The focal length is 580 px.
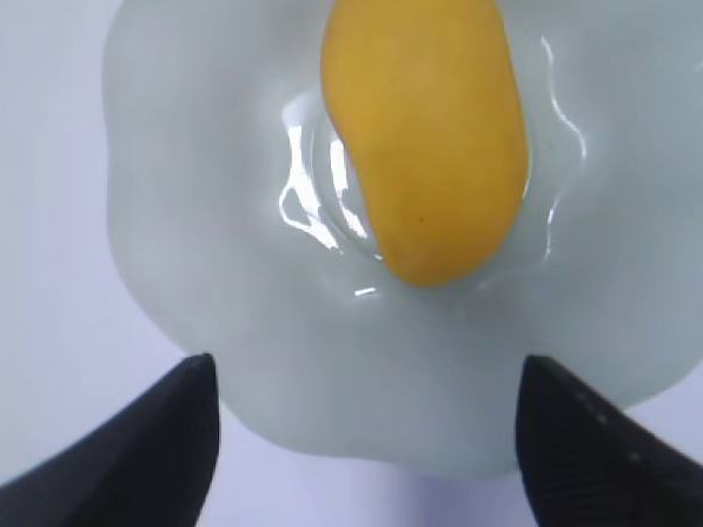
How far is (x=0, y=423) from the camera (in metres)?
0.26

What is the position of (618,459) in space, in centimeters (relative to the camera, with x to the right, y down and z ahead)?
(3.7, 2.7, 8.1)

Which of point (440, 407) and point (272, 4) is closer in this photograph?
point (272, 4)

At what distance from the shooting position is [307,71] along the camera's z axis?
230 mm

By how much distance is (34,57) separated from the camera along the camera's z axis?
9.55 inches

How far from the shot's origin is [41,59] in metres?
0.24

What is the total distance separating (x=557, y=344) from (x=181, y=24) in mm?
191

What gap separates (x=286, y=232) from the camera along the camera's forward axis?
9.34 inches

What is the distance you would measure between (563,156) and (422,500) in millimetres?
159

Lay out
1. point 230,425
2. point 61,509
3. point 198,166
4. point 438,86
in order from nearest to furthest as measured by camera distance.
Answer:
point 61,509 < point 438,86 < point 198,166 < point 230,425

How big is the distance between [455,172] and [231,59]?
0.293 ft

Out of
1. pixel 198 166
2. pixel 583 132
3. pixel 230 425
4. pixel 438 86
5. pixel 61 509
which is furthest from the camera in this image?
pixel 230 425

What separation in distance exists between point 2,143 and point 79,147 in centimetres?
3.3

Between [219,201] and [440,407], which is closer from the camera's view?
[219,201]

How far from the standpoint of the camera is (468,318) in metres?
0.25

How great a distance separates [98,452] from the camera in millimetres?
83

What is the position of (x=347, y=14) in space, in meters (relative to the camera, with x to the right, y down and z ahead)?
(-0.001, -0.084, 0.194)

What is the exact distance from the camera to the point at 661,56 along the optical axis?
0.19 metres

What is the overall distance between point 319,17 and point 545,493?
0.18 m

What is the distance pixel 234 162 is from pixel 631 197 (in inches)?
6.05

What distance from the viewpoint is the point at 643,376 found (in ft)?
0.81

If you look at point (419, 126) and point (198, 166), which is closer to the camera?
point (419, 126)

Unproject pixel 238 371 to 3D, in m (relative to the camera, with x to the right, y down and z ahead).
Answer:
(-0.043, 0.041, 0.222)
